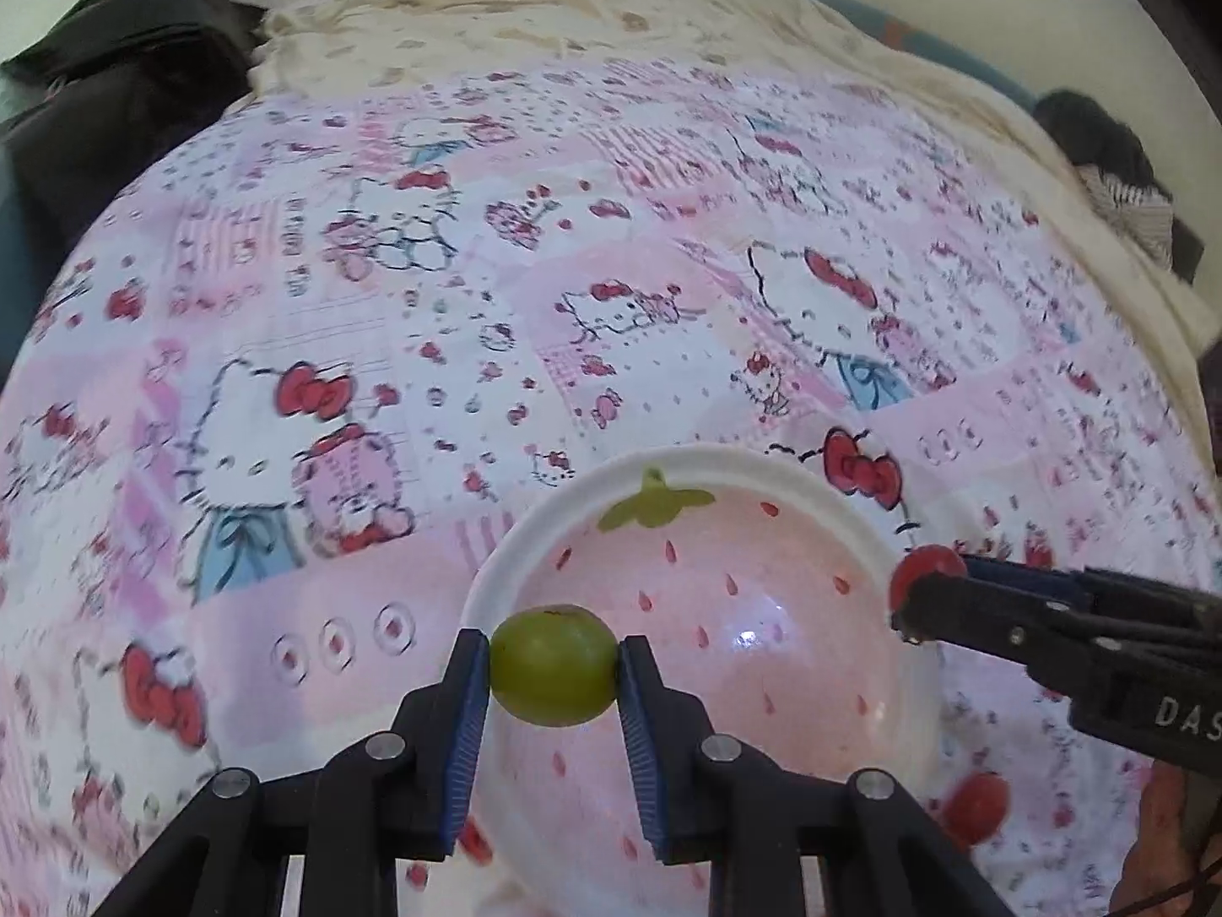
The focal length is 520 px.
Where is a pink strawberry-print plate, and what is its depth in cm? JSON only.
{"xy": [750, 575], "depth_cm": 21.2}
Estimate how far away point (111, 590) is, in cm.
16.0
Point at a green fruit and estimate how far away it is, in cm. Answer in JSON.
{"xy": [554, 659], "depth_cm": 11.0}
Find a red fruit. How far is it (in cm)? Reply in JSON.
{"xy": [928, 560], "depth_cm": 13.2}
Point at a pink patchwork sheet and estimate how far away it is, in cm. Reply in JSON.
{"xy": [337, 339], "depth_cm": 24.2}
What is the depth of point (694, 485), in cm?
21.2
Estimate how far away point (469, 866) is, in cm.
15.3
